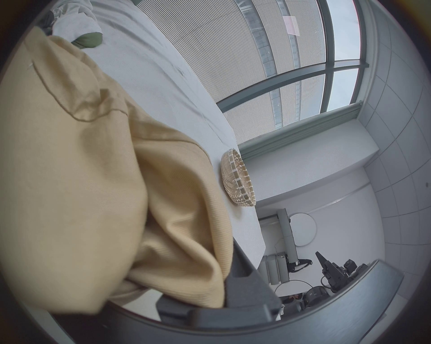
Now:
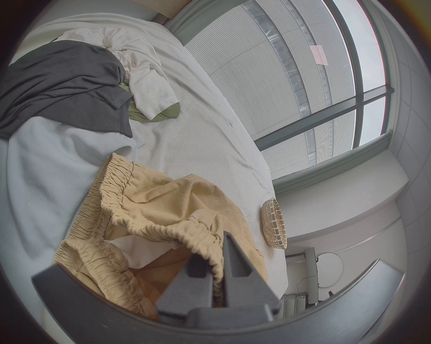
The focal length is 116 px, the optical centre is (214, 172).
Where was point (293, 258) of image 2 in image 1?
[266, 220]
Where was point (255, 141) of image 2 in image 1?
[217, 102]
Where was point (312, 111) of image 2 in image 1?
[277, 71]
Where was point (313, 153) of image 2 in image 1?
[279, 117]
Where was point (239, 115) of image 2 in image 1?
[197, 74]
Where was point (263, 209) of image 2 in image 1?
[222, 161]
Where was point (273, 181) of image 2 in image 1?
[239, 145]
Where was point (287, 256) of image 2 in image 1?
[260, 219]
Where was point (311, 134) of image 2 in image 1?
[276, 97]
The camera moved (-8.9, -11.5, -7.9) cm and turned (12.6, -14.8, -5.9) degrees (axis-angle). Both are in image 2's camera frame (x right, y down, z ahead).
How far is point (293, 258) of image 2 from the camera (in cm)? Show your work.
Match in image 1: (266, 220)
Lens distortion: too large to triangulate
Estimated depth ≈ 157.9 cm
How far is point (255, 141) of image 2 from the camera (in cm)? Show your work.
Match in image 1: (217, 102)
Lens distortion: too large to triangulate
Estimated depth ≈ 143.1 cm
